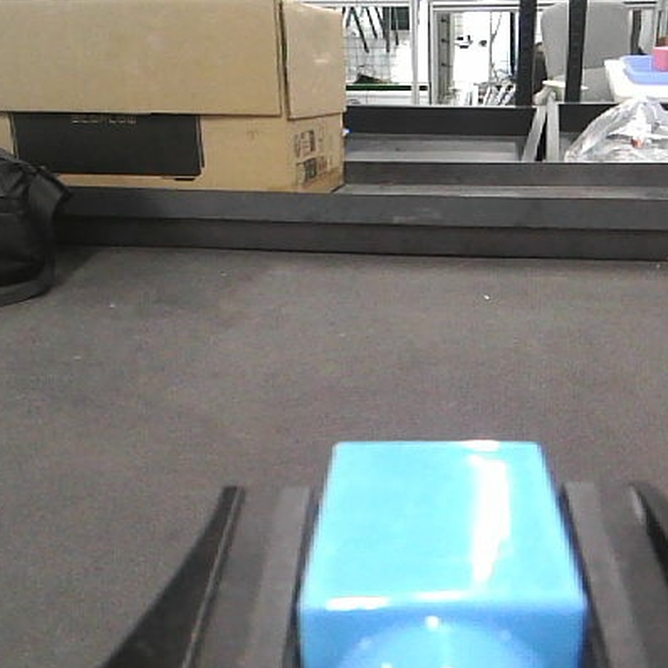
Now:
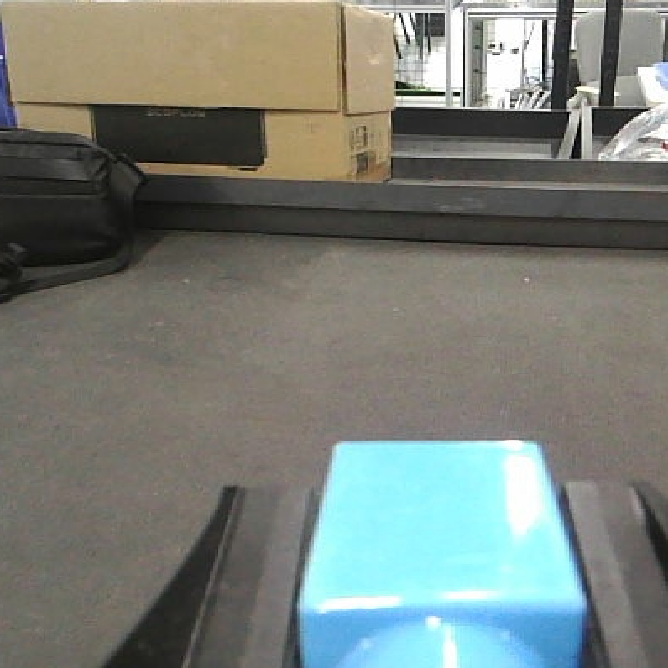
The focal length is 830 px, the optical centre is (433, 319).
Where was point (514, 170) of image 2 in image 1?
[474, 174]
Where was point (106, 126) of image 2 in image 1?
[27, 136]
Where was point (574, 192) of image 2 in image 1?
[537, 200]
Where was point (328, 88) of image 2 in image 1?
[268, 90]
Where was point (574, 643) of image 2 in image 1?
on the gripper
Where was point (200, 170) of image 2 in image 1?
[132, 181]
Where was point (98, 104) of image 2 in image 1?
[18, 112]
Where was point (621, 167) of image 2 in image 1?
[587, 168]
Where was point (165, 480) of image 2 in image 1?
[66, 552]
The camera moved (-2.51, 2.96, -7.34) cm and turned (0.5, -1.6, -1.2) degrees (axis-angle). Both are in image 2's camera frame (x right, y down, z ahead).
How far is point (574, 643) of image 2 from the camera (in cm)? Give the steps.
Match in image 1: it moves with the camera, so can't triangulate
Depth by eye ≈ 8.8 cm
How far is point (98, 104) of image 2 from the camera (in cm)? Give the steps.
Match in image 1: (18, 112)
Lens distortion: small
Without the rotation = (18, 112) rotated by (-0.5, 1.6, 1.2) degrees = (52, 114)
Shift in x = 52 − 98 = -46 px
Pixels from centre = 52 − 433 = -381 px
Depth = (focal length × move right − pixels from centre × move ahead) ÷ shift = (830 × (-2.51) − (-381) × (-7.34)) ÷ (-46) = (-2083.3 − 2796.54) ÷ (-46) = -4879.84 ÷ (-46) = 106.1 cm
